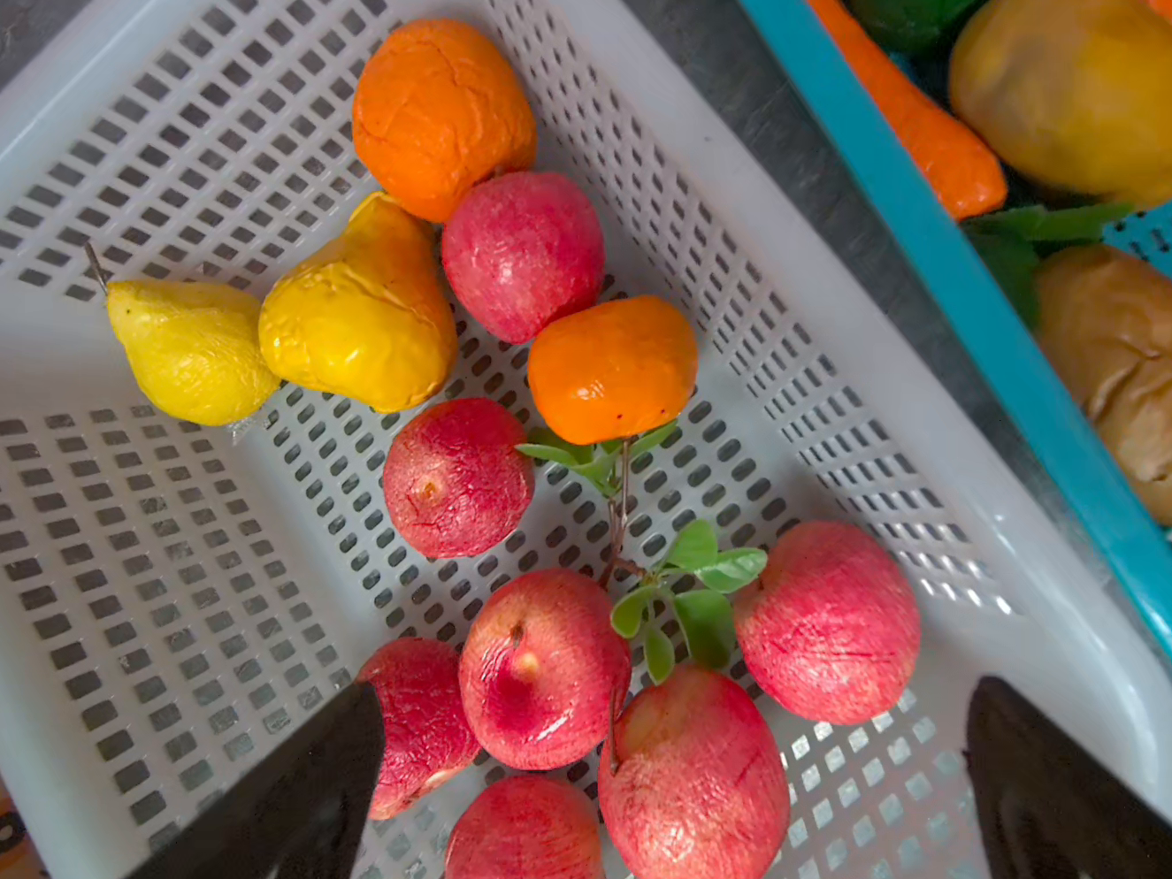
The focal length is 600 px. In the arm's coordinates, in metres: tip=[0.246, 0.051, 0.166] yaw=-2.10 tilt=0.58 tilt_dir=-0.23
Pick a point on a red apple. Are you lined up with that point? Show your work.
Red apple: pixel (543, 672)
Going straight down, the gripper lands at: (720, 569)
Offset right in the picture ≈ -0.059 m
Offset up in the picture ≈ -0.032 m
Picture right, in the arm's axes = (cos(yaw), sin(yaw)) = (cos(-2.10), sin(-2.10)) = (-0.505, -0.863)
Picture up, in the arm's axes = (-sin(yaw), cos(yaw)) = (0.863, -0.505)
Move = offset right × picture right + offset up × picture up = -0.059 × (-0.505, -0.863) + (-0.032) × (0.863, -0.505) = (0.002, 0.067) m
New position = tip + move = (0.246, 0.051) + (0.002, 0.067) = (0.248, 0.118) m
Length of the move = √(0.002² + 0.067²) = 0.067 m
Lined up (within 0.02 m)? 0.067 ≥ 0.02, so no
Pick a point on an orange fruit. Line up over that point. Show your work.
Orange fruit: pixel (442, 116)
Going straight down, the gripper lands at: (720, 569)
Offset right in the picture ≈ -0.093 m
Offset up in the picture ≈ 0.145 m
Picture right, in the arm's axes = (cos(yaw), sin(yaw)) = (cos(-2.10), sin(-2.10)) = (-0.505, -0.863)
Picture up, in the arm's axes = (-sin(yaw), cos(yaw)) = (0.863, -0.505)
Move = offset right × picture right + offset up × picture up = -0.093 × (-0.505, -0.863) + 0.145 × (0.863, -0.505) = (0.172, 0.007) m
New position = tip + move = (0.246, 0.051) + (0.172, 0.007) = (0.418, 0.058) m
Length of the move = √(0.172² + 0.007²) = 0.172 m
Already lined up (within 0.02 m)? 0.172 ≥ 0.02, so no
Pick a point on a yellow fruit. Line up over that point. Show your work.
Yellow fruit: pixel (354, 325)
Going straight down, the gripper lands at: (720, 569)
Offset right in the picture ≈ -0.125 m
Offset up in the picture ≈ 0.077 m
Picture right, in the arm's axes = (cos(yaw), sin(yaw)) = (cos(-2.10), sin(-2.10)) = (-0.505, -0.863)
Picture up, in the arm's axes = (-sin(yaw), cos(yaw)) = (0.863, -0.505)
Move = offset right × picture right + offset up × picture up = -0.125 × (-0.505, -0.863) + 0.077 × (0.863, -0.505) = (0.130, 0.069) m
New position = tip + move = (0.246, 0.051) + (0.130, 0.069) = (0.376, 0.120) m
Length of the move = √(0.130² + 0.069²) = 0.147 m
Already lined up (within 0.02 m)? 0.147 ≥ 0.02, so no
